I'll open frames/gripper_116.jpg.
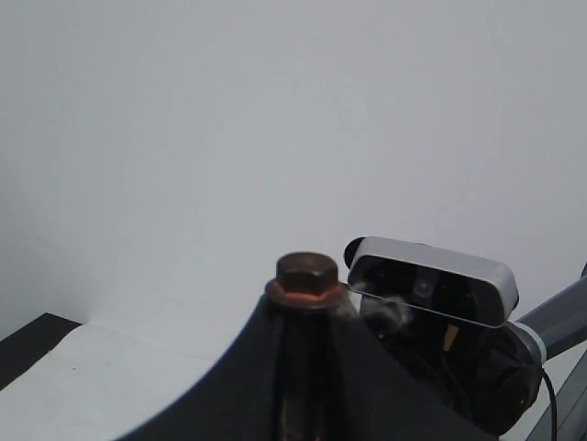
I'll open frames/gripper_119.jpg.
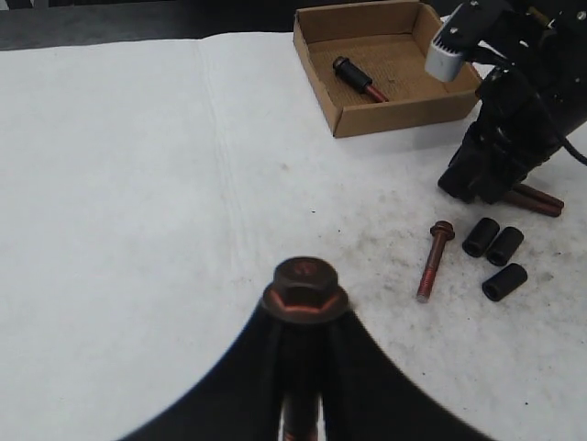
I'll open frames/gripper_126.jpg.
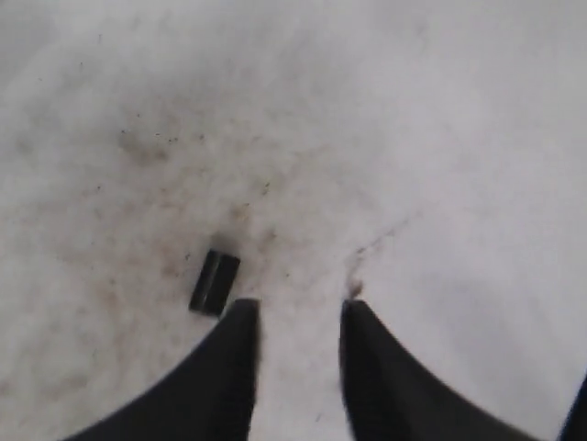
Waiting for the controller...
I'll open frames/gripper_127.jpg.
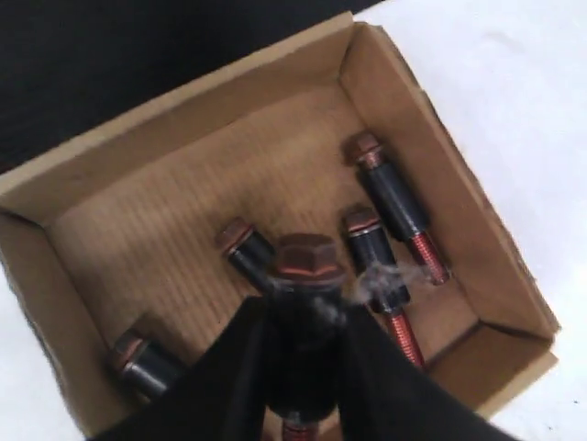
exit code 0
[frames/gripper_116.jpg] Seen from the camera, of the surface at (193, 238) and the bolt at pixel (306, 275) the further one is the surface at (193, 238).
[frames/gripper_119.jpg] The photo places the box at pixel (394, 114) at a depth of 44 cm.
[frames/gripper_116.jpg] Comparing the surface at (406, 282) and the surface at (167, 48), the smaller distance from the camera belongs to the surface at (406, 282).
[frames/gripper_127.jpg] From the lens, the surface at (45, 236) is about 18 cm away.
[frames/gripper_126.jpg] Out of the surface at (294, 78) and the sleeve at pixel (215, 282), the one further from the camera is the surface at (294, 78).
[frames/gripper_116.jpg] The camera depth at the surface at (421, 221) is 59 cm.
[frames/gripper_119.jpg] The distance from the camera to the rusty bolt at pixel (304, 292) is 10 cm.
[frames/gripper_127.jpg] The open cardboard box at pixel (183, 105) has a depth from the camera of 17 cm.
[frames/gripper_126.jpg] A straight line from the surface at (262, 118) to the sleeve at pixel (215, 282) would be 11 cm long.
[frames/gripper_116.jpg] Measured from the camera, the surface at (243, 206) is 64 cm away.
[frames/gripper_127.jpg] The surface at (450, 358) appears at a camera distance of 21 cm.
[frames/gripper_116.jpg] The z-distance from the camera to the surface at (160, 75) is 59 cm.
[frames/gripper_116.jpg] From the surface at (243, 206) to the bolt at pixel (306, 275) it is 54 cm.
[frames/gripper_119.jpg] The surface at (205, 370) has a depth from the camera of 31 cm.
